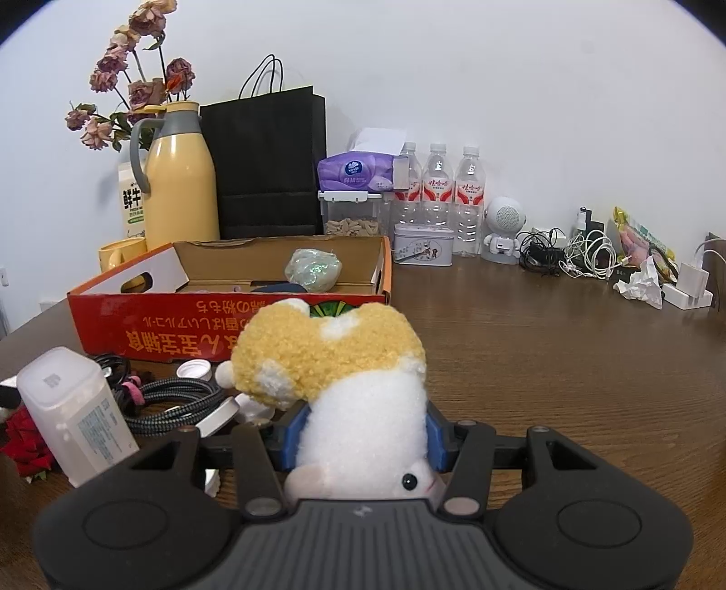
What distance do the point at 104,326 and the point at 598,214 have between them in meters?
0.899

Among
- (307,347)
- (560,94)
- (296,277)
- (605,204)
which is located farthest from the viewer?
(605,204)

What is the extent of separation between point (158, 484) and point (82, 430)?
0.311 feet

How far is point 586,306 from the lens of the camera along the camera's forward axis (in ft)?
1.375

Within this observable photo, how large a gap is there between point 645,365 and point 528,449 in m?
0.323

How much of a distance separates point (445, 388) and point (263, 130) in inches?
21.50

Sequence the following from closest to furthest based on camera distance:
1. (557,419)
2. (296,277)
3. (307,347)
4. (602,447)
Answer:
(307,347) → (602,447) → (557,419) → (296,277)

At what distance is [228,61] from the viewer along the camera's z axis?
53.9 cm

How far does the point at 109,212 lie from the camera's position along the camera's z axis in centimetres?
71.5

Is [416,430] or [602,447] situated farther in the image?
[602,447]

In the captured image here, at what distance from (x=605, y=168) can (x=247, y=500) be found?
2.803ft

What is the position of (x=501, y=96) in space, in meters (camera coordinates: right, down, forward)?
(0.283, -0.477, 0.533)

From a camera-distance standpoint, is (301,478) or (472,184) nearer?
(301,478)

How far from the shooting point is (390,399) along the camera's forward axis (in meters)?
0.117

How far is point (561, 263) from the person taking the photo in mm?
590

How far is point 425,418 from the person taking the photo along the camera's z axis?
0.115m

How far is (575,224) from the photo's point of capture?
62.7 centimetres

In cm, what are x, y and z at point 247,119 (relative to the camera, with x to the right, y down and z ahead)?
(-21.9, -39.0, 51.7)

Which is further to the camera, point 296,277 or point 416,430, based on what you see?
point 296,277

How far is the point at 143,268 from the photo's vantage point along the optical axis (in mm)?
375

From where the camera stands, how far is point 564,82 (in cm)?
48.9

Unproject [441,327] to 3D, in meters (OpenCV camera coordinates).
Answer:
(0.082, 0.000, 0.353)

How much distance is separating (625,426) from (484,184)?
52.7cm
